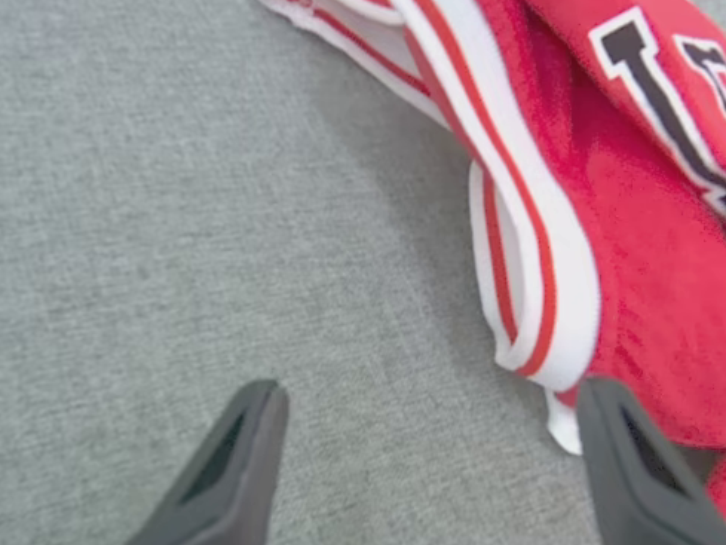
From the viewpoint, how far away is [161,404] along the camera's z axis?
0.15 meters

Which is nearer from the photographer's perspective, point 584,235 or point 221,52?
point 584,235

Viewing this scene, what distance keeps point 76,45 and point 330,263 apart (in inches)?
3.82

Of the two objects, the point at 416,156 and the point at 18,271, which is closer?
the point at 18,271

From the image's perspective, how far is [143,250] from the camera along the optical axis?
0.576ft

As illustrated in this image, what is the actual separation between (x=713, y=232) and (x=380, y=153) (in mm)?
96

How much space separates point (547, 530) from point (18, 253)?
0.14 m

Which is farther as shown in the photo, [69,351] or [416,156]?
[416,156]

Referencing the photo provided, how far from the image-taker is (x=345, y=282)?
0.612 feet

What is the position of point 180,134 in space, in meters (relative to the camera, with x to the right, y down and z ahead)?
(-0.049, -0.037, 0.201)

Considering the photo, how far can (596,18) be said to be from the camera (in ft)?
0.55

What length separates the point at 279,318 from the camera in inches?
6.89

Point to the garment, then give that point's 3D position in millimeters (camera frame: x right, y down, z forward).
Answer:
(682, 222), at (76, -12, 170)

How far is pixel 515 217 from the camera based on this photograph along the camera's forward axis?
16.8cm

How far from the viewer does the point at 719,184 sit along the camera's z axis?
0.549 feet

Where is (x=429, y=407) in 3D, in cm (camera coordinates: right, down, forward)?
(1.6, 3.3, 17.3)

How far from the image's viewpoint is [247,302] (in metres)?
0.17
